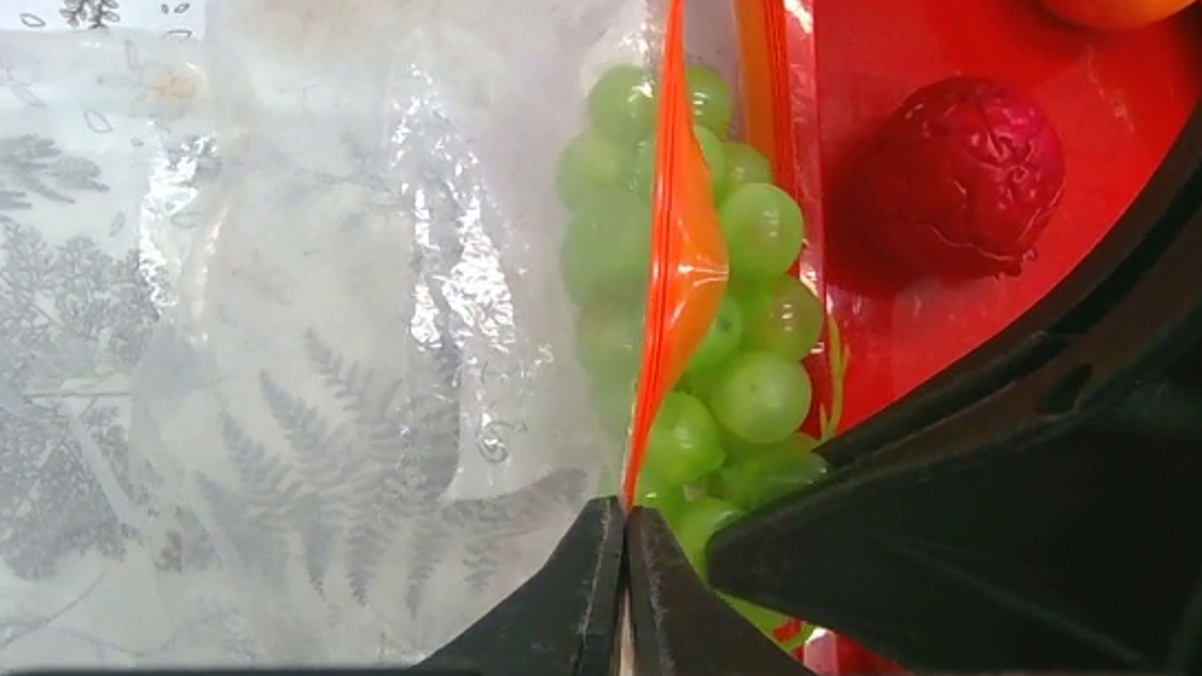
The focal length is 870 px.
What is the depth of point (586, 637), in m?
0.087
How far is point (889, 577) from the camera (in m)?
0.149
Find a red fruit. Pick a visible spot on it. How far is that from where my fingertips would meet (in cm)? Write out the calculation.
Where the fingertips would meet: at (624, 526), depth ≈ 14.9 cm
Red fruit: at (966, 171), depth ≈ 26.9 cm
Forward = object depth − fingertip depth = 26.9 − 14.9 = 12.0 cm
Right of the fingertips ≈ 10.6 cm
Down from the fingertips ≈ -9.6 cm
Distance = √(forward² + right² + down²) = √(12.0² + 10.6² + (-9.6)²) = 18.7 cm
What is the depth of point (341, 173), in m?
0.284
